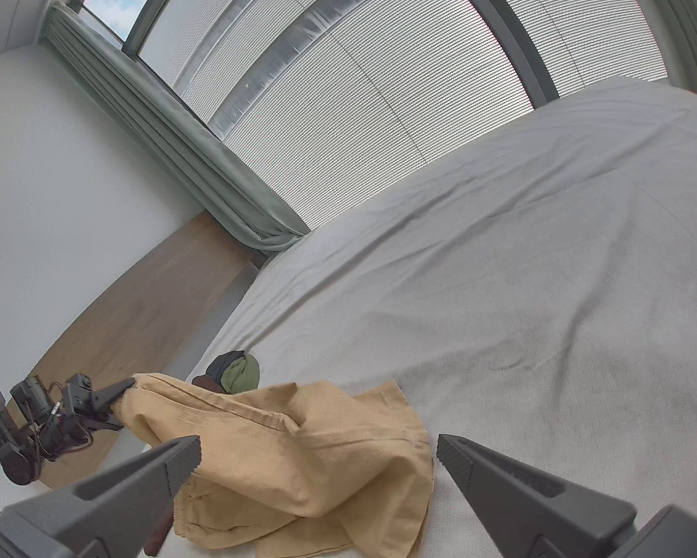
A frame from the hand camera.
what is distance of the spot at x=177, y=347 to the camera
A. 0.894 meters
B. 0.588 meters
A.

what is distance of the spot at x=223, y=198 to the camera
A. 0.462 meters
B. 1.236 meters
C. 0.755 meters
B.

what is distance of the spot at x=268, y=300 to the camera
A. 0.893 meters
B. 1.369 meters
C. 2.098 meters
A.

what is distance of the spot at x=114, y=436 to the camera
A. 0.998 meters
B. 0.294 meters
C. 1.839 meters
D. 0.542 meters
D.

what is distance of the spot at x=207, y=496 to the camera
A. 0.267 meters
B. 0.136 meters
A.

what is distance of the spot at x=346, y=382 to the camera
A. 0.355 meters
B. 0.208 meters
A.

